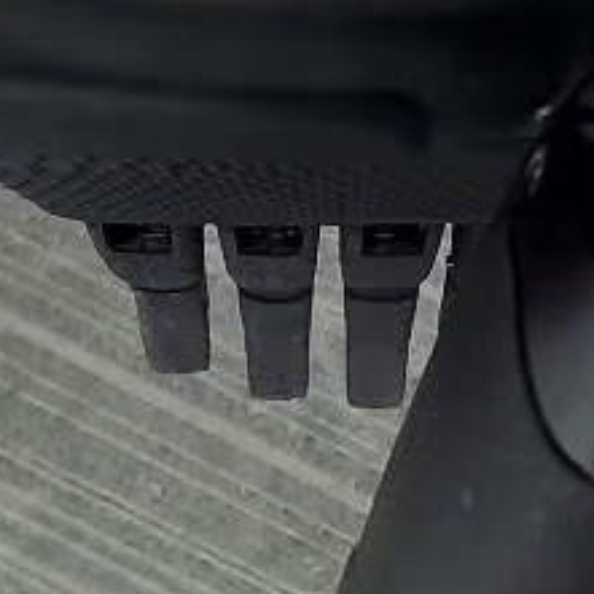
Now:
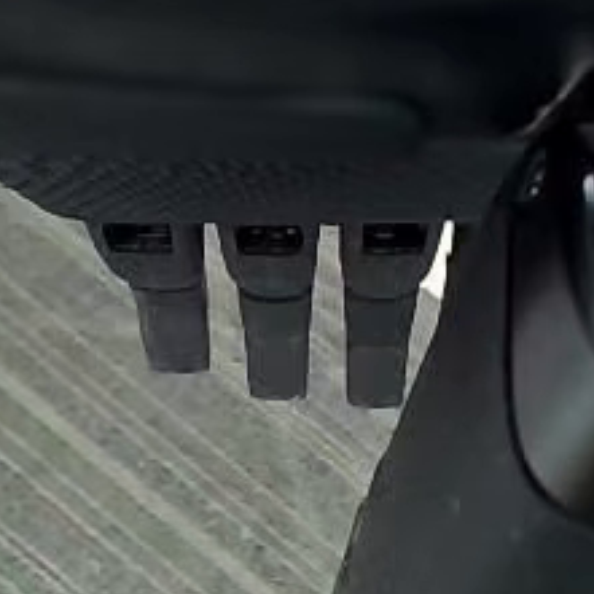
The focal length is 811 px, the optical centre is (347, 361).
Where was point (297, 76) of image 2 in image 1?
on the gripper
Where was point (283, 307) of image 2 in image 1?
on the gripper
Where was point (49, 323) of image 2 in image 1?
[53, 264]
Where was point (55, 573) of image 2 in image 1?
[120, 503]
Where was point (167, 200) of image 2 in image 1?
on the gripper
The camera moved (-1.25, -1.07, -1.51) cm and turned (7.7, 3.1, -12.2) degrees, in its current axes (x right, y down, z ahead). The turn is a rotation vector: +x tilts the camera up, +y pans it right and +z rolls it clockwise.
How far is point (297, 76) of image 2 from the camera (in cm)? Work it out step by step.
Same point in image 1: it moves with the camera, so can't triangulate
Estimated depth ≈ 5.7 cm
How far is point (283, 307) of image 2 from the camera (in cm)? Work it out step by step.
Same point in image 1: it moves with the camera, so can't triangulate
Estimated depth ≈ 15.6 cm
